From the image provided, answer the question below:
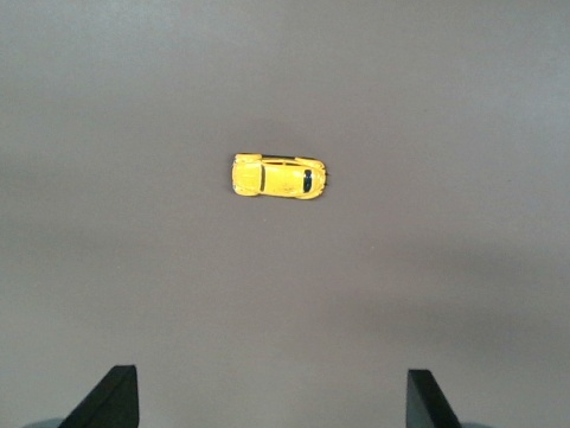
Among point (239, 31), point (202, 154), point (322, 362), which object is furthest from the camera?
point (322, 362)

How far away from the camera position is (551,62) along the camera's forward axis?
1.588 feet

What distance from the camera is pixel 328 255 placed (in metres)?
0.553

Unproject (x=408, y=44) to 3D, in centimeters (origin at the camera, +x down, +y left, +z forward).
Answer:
(-18.5, -13.5, 49.3)

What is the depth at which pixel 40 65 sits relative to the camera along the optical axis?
0.529 meters

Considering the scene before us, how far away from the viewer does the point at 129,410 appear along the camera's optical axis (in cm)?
14.9

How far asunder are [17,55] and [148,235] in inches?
9.86

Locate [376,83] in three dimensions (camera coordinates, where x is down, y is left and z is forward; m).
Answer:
(-0.145, -0.102, 0.504)

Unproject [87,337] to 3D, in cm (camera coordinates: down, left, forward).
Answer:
(15.9, 25.6, 60.3)

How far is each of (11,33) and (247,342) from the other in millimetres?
452

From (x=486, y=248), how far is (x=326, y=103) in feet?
0.837

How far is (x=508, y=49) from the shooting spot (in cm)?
48.5

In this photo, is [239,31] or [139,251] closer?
[239,31]

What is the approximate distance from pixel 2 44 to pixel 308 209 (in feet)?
1.290

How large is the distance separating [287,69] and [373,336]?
0.338 meters

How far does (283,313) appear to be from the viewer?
0.575 m

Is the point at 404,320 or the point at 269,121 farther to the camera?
the point at 404,320

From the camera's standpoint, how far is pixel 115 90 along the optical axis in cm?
52.9

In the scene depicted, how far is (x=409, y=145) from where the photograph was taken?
51.6 centimetres

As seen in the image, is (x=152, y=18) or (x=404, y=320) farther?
(x=404, y=320)

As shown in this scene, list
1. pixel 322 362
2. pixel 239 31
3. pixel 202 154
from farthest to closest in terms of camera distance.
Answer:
pixel 322 362 > pixel 202 154 > pixel 239 31

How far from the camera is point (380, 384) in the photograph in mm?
587

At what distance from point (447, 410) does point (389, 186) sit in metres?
0.426
